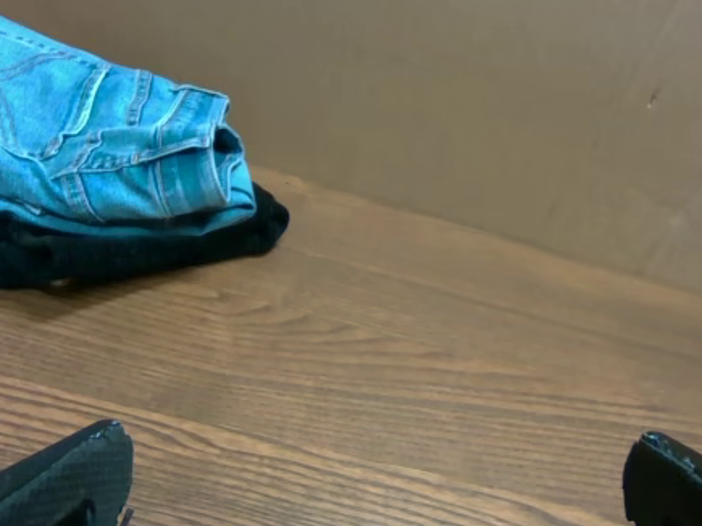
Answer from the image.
camera-to-point at x=386, y=246 distance: 529 millimetres
spatial distance the point at x=617, y=217 to the point at x=657, y=268: 97 millimetres
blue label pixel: not in frame
straight-line distance the point at x=510, y=141 to the brown cardboard wall at x=510, y=104: 41 millimetres
